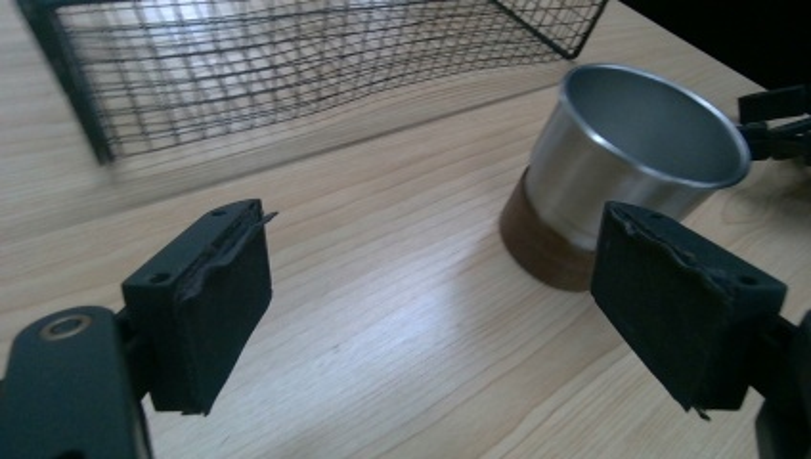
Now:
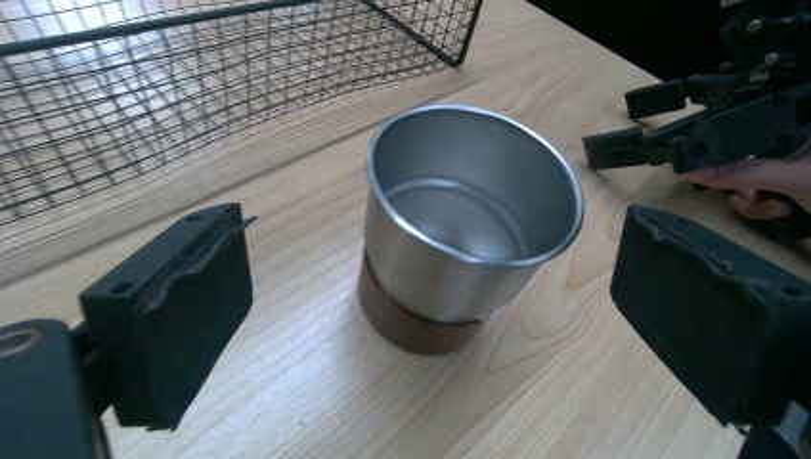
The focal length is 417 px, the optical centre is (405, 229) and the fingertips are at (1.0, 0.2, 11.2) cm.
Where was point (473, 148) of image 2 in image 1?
[627, 109]
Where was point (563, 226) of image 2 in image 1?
[724, 170]
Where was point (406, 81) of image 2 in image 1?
[521, 67]
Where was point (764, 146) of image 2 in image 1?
out of view
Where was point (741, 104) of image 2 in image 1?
out of view
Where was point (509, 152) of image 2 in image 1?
[663, 115]
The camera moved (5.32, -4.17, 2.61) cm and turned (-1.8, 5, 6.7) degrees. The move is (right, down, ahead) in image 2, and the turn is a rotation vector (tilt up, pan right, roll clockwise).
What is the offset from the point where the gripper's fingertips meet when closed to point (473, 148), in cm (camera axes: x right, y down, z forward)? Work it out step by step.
Match in image 1: (627, 109)
Lens distortion: small
Without the rotation = (627, 109) rotated by (1.8, -5, -6.7) degrees = (569, 77)
Parallax in x = 569 - 473 = 96 px
Pixels from centre = 569 - 405 = 164 px
Depth = (focal length * move right - pixels from centre * move ahead) / parallax = (417 * 5.32 - 164 * 2.61) / 96 = (2218.44 - 428.04) / 96 = 1790.4 / 96 = 18.7 cm
Right of the camera = (x - centre x) * depth / focal length = (473 - 405) * 18.7 / 417 = 3.0 cm
Down from the camera = (y - centre y) * depth / focal length = (148 - 229) * 18.7 / 417 = -3.6 cm
From the fingertips = (right, down, depth) - fingertips = (3.0, -3.6, 18.7) - (1.0, 0.2, 11.2) = (2.0, -3.8, 7.5) cm
Between the fingers? no
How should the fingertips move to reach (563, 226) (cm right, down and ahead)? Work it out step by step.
Match in image 1: (724, 170)
Lens distortion: small
Without the rotation = (724, 170) rotated by (1.8, -5, -6.7) degrees = (662, 128)
Parallax in x = 662 - 563 = 99 px
Pixels from centre = 662 - 405 = 257 px
Depth = (focal length * move right - pixels from centre * move ahead) / parallax = (417 * 5.32 - 257 * 2.61) / 99 = (2218.44 - 670.77) / 99 = 1547.67 / 99 = 15.6 cm
Right of the camera = (x - centre x) * depth / focal length = (563 - 405) * 15.6 / 417 = 5.9 cm
Down from the camera = (y - centre y) * depth / focal length = (226 - 229) * 15.6 / 417 = -0.1 cm
From the fingertips = (right, down, depth) - fingertips = (5.9, -0.1, 15.6) - (1.0, 0.2, 11.2) = (4.9, -0.3, 4.4) cm
Between the fingers? no
